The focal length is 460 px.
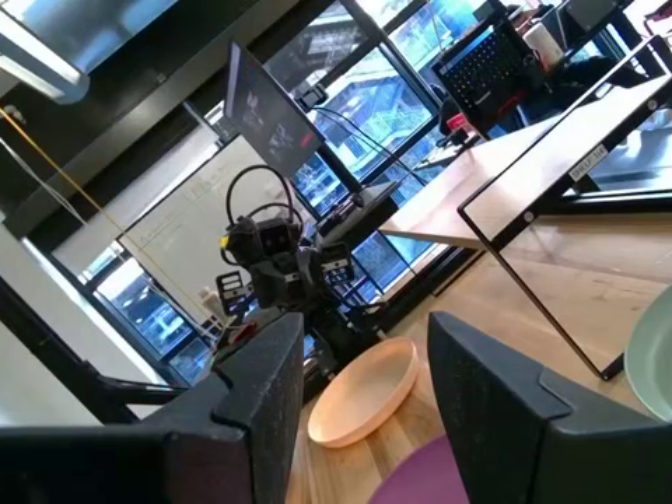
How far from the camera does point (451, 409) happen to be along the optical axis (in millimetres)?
90

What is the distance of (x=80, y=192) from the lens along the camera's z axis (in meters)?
2.76

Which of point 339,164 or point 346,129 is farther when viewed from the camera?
point 346,129

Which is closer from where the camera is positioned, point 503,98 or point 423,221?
point 423,221

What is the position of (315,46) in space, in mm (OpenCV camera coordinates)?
(-130, -1319, 2920)

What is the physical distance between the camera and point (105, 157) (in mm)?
2762

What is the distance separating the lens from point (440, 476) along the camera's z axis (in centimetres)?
39.6

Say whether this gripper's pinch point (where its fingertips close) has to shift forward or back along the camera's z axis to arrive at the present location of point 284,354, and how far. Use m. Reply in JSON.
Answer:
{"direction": "back", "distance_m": 0.029}

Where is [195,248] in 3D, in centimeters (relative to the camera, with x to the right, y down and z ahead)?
(-63.0, -1.6, 202.9)

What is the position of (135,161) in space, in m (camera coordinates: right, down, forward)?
(-1.255, -0.565, 2.812)

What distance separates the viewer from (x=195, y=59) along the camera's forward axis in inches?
109.45

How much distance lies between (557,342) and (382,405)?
0.688 ft

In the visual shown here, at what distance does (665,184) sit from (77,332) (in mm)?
2741

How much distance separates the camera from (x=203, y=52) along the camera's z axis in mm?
2783

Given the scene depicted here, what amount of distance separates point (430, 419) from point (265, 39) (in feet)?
9.48

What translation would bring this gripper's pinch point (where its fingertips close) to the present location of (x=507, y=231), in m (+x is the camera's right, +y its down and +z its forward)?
(0.121, -0.034, 0.236)

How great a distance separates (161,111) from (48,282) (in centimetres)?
120.5

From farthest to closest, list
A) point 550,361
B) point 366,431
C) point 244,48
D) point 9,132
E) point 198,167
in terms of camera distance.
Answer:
1. point 9,132
2. point 198,167
3. point 244,48
4. point 366,431
5. point 550,361

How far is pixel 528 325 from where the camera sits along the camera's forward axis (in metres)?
0.50

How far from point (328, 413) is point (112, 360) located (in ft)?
7.54

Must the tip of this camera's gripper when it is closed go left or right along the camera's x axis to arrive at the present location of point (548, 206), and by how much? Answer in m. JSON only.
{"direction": "right", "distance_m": 0.152}

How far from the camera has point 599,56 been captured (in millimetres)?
2313

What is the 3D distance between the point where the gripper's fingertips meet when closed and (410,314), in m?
0.67

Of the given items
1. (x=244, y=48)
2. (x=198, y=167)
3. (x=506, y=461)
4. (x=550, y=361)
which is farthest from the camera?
(x=198, y=167)

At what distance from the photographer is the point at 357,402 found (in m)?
0.63

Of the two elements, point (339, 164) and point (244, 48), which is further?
point (339, 164)

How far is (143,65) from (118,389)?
2.62 meters
